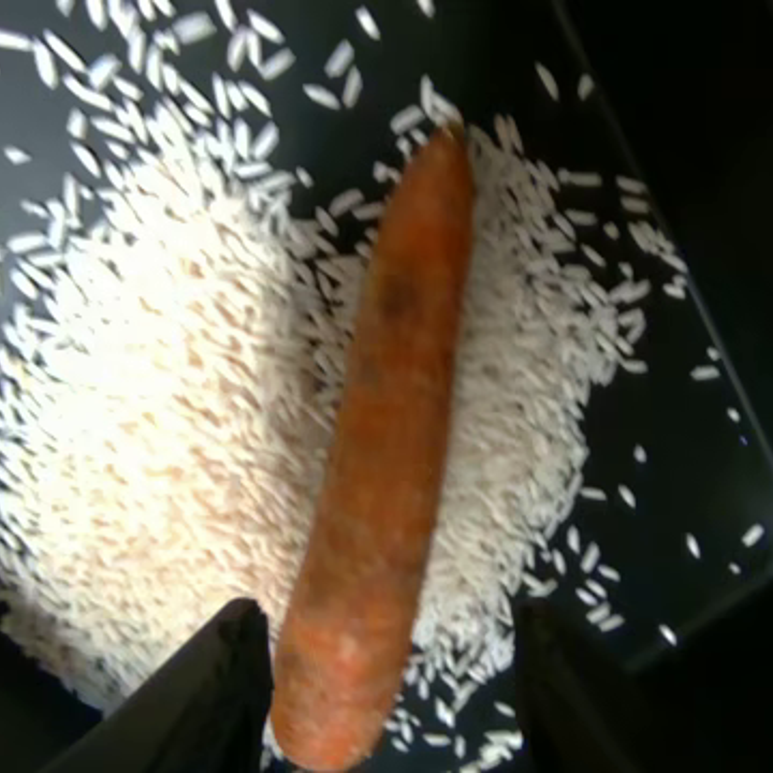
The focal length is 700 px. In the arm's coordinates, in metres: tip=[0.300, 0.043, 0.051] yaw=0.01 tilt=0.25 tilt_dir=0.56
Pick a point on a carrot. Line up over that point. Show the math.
Carrot: at (357, 593)
Going straight down, the gripper lands at: (334, 502)
Offset right in the image ≈ 0.003 m
Offset up in the image ≈ -0.016 m
Image right, in the arm's axes = (cos(yaw), sin(yaw)) = (cos(0.01), sin(0.01)) = (1.000, 0.010)
Image up, in the arm's axes = (-sin(yaw), cos(yaw)) = (-0.010, 1.000)
Move = offset right × image right + offset up × image up = 0.003 × (1.000, 0.010) + (-0.016) × (-0.010, 1.000) = (0.003, -0.016) m
New position = tip + move = (0.300, 0.043) + (0.003, -0.016) = (0.303, 0.027) m
Length of the move = √(0.003² + (-0.016)²) = 0.016 m
Lined up before moving (within 0.02 m)? 0.016 < 0.02, so yes
